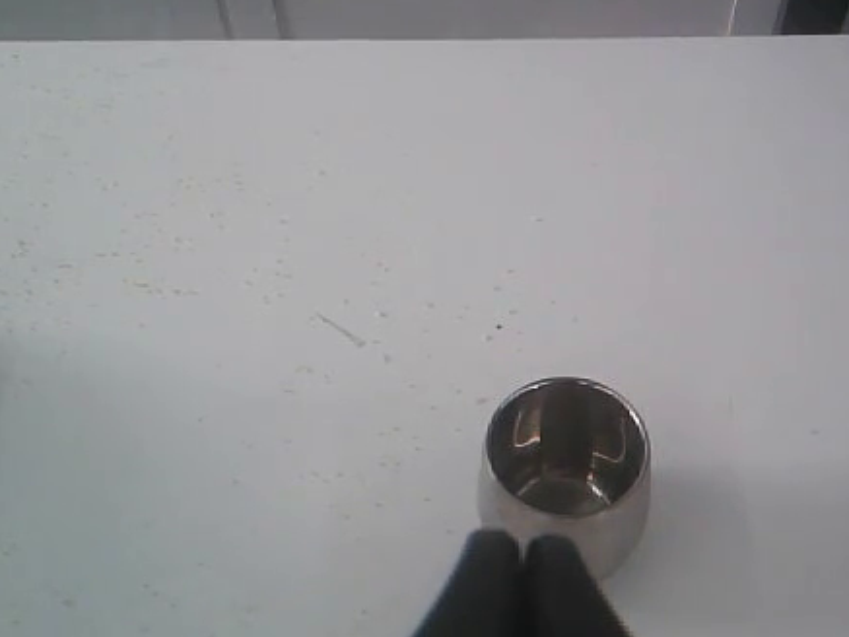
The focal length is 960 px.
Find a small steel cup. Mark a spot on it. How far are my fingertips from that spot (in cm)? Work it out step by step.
Where the fingertips would meet: pixel (517, 602), depth ≈ 12.0 cm
Small steel cup: pixel (566, 461), depth ≈ 43.7 cm
Ahead = object depth − fingertip depth = 43.7 − 12.0 = 31.7 cm
Right of the fingertips ≈ 2.1 cm
Down from the fingertips ≈ 2.0 cm
Distance = √(ahead² + right² + down²) = √(31.7² + 2.1² + 2.0²) = 31.8 cm
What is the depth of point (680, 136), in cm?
62.0
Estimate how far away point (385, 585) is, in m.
0.43
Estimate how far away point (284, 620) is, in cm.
41.6
